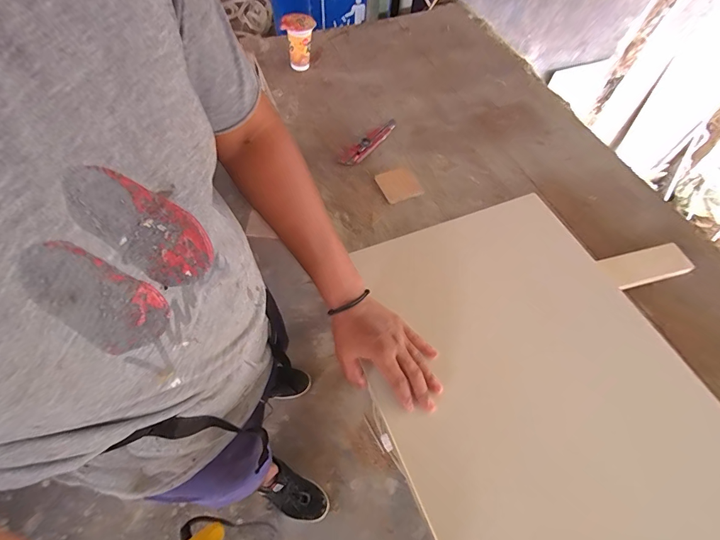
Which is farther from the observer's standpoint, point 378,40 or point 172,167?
point 378,40

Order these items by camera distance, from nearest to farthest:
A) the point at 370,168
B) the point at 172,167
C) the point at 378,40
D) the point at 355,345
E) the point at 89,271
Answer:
the point at 89,271 → the point at 172,167 → the point at 355,345 → the point at 370,168 → the point at 378,40

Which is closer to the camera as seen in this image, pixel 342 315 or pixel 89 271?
pixel 89 271

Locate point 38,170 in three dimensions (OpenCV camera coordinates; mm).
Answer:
(-149, -46, 174)

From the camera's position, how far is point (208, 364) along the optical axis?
0.324 metres

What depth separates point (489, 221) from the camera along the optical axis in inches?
25.39

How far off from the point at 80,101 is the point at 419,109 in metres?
0.746

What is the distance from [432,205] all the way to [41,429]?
594 mm

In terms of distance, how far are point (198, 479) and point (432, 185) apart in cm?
60.1

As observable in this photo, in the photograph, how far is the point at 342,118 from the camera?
0.791 meters

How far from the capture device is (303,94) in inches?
32.64

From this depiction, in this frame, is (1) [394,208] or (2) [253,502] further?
(2) [253,502]

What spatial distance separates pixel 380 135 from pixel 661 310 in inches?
22.29

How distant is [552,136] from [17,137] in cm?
83.4

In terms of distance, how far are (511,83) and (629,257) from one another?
0.482 meters

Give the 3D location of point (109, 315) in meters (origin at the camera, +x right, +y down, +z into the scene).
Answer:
(-0.156, 0.028, 0.233)

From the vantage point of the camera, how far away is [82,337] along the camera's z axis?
21.5cm

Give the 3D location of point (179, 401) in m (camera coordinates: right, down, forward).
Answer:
(-0.156, 0.113, 0.322)

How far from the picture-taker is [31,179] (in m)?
0.173

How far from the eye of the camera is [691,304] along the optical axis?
582 millimetres

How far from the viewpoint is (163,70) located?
0.221 m

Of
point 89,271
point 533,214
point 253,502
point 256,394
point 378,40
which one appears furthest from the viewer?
point 253,502

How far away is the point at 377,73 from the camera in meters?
0.897
